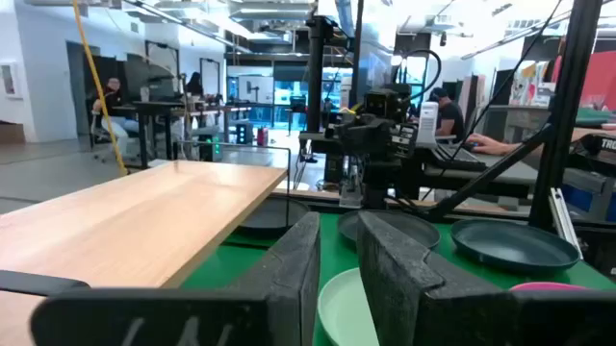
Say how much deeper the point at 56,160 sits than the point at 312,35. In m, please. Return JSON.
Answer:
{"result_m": 3.34}
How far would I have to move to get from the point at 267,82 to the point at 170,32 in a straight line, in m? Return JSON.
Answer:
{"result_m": 1.89}
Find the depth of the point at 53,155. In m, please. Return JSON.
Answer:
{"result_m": 4.67}
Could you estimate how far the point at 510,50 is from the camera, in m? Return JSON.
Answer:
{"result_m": 4.94}
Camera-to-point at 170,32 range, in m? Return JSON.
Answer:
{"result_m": 5.30}
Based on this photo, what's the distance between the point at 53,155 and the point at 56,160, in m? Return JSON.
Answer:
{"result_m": 0.42}
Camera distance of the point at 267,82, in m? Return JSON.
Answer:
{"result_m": 5.22}
